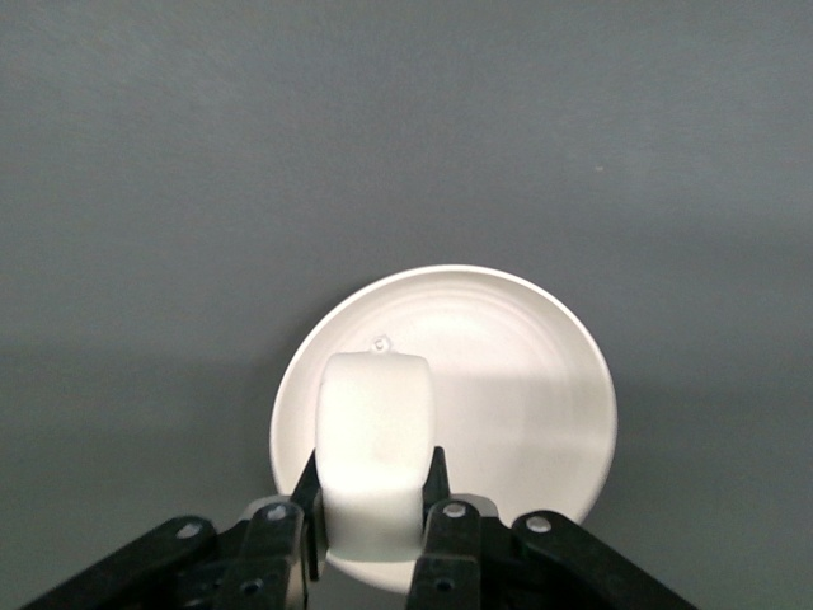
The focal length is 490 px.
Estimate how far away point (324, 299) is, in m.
0.289
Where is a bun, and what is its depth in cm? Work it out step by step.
Position in the image: (375, 439)
Opposite edges: (370, 560), (377, 353)
Apparent size = √((377 − 370)² + (560 − 353)²) = 207 px
True size ≈ 5.8 cm
Depth = focal length × true size ÷ apparent size = 490 × 5.8 ÷ 207 = 13.7 cm
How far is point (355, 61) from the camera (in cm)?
26.6
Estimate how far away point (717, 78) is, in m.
0.289
